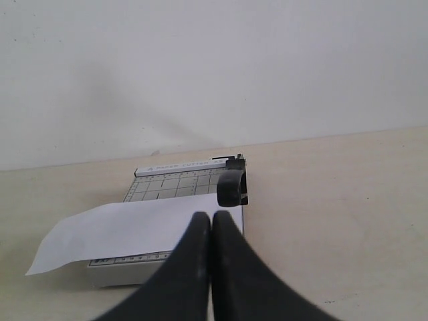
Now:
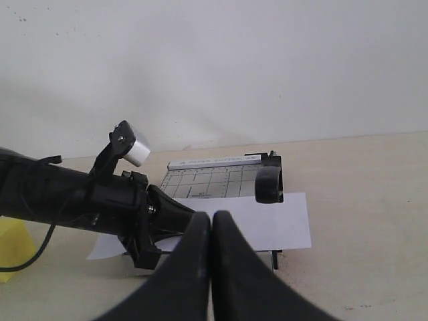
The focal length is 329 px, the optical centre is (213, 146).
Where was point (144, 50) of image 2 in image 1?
[107, 55]
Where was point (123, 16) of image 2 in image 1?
[84, 21]
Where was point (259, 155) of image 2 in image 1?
[227, 158]
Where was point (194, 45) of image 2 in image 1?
[159, 50]
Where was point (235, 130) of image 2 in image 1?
[203, 135]
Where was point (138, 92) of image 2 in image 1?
[103, 98]
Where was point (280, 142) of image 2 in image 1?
[246, 144]
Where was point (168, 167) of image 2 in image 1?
[136, 174]
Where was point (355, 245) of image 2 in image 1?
[319, 242]
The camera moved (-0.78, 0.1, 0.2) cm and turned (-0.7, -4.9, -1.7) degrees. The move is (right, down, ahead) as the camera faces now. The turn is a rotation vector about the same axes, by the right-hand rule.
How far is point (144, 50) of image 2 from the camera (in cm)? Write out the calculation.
Same point in image 1: (107, 55)
Lens distortion: small
With the camera's turn undone = (107, 55) rotated by (0.7, 4.9, 1.7) degrees = (140, 50)
Disparity in x = 140 - 144 = -4 px, too small to triangulate
Depth by eye ≈ 65.0 cm
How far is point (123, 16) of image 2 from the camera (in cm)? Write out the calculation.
Same point in image 1: (84, 21)
Lens distortion: small
With the camera's turn undone = (84, 21) rotated by (0.7, 4.9, 1.7) degrees = (119, 17)
Disparity in x = 119 - 123 = -4 px, too small to triangulate
Depth by eye ≈ 62.8 cm
